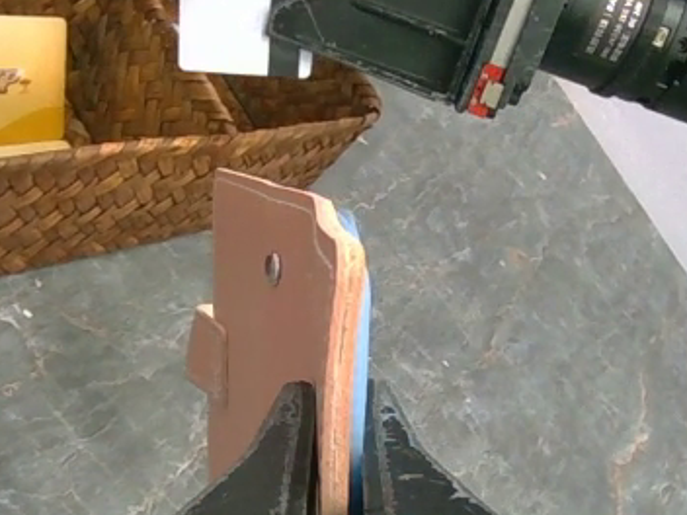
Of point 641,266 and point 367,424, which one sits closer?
point 367,424

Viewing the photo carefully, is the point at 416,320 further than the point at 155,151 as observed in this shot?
Yes

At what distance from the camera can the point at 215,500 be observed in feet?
0.302

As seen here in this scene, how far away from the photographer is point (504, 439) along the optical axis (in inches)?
18.41

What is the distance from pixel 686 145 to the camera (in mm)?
788

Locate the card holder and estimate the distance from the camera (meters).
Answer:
[283, 315], 0.157 meters

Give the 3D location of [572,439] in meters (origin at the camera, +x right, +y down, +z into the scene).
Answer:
(0.140, 0.112, 0.510)

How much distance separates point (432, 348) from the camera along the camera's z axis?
473mm

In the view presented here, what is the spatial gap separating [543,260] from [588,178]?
166 mm

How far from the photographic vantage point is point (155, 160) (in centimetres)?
31.9

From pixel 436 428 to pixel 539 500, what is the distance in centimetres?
7.8

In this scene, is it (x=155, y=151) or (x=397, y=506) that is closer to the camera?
(x=397, y=506)

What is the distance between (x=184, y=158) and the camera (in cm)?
32.7

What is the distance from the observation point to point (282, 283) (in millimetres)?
157

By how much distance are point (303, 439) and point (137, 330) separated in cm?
25.7

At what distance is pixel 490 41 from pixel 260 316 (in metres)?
0.182

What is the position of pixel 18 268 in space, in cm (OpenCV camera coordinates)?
(-12.6, 0.4, 32.7)

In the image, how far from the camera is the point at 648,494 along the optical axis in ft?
1.734
